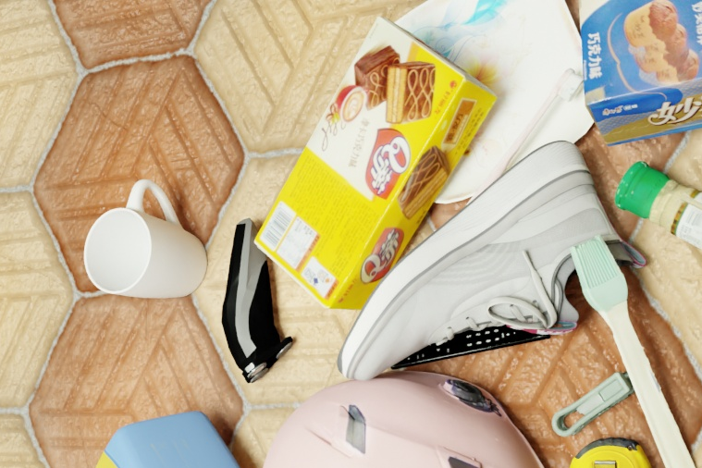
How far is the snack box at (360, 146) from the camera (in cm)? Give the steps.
Opposite edges: (440, 55), (301, 284)
Real size parallel to the image plane ≈ 23.5 cm
Size in pixels = √((440 - 301)² + (284 - 55)²) = 268 px
Focal length ≈ 850 px
Depth = focal length × real size / size in pixels = 850 × 23.5 / 268 = 74.5 cm
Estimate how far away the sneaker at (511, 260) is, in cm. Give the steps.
Opposite edges: (346, 377), (591, 174)
Real size parallel to the image plane ≈ 25.6 cm
Size in pixels = √((591 - 346)² + (377 - 174)²) = 318 px
Depth = focal length × real size / size in pixels = 850 × 25.6 / 318 = 68.4 cm
